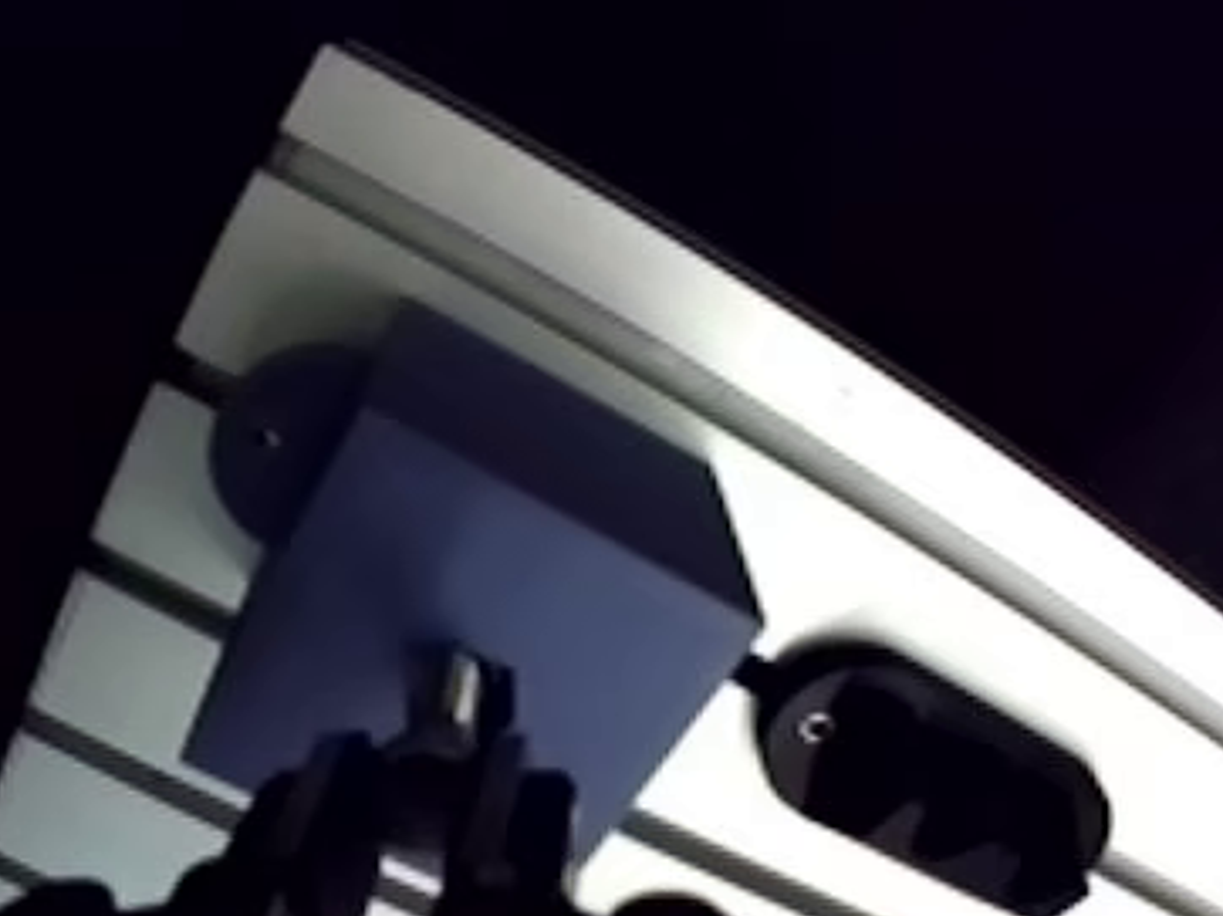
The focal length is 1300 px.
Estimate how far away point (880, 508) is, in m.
0.29
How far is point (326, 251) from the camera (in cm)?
24.4
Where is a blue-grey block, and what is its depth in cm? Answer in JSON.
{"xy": [515, 525], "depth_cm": 20.2}
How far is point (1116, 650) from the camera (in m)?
0.31
